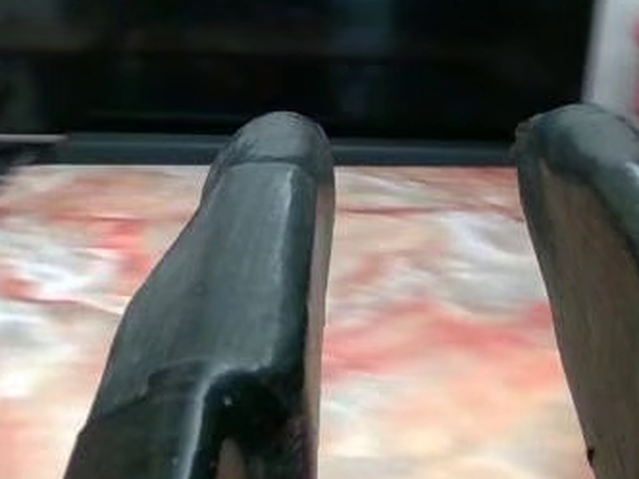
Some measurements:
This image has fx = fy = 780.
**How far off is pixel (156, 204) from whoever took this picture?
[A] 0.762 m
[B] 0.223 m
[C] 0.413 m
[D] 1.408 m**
[A] 0.762 m

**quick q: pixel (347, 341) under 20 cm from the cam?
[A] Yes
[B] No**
[B] No

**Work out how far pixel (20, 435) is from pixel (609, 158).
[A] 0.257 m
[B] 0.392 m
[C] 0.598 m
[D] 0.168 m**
[B] 0.392 m

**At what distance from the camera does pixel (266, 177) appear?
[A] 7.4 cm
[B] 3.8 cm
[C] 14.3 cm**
[A] 7.4 cm

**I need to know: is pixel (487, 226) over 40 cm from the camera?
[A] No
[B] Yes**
[B] Yes

